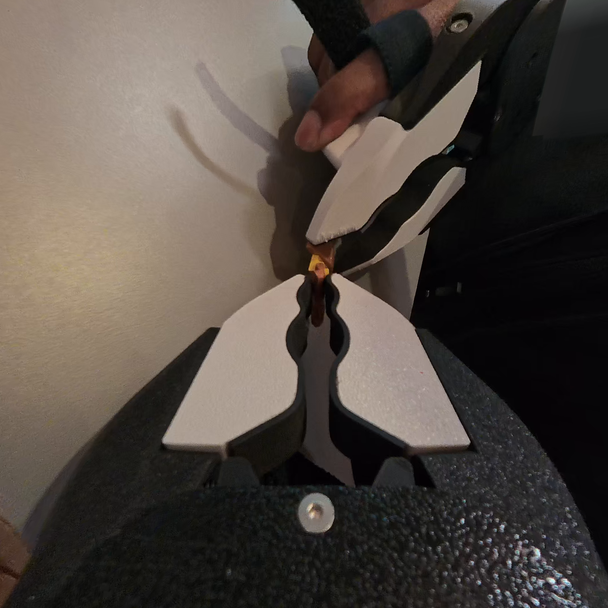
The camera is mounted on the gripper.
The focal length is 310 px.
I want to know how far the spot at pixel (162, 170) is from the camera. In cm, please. approximately 13 cm
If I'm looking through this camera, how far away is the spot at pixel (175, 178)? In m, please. approximately 0.13 m
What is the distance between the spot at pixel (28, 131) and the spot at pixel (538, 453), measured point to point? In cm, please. approximately 16 cm
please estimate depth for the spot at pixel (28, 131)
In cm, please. approximately 10 cm
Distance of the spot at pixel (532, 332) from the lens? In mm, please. approximately 193 mm
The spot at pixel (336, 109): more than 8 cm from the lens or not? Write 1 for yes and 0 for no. 1
